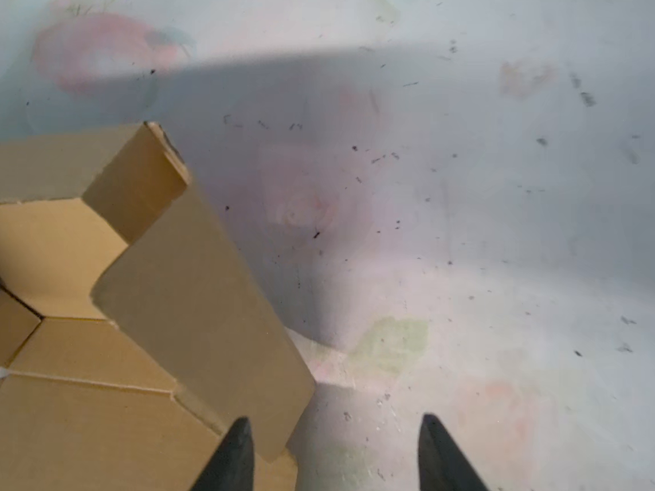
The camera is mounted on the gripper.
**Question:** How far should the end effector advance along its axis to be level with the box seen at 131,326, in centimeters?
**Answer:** 2.9

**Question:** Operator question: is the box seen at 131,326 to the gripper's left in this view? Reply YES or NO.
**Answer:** YES

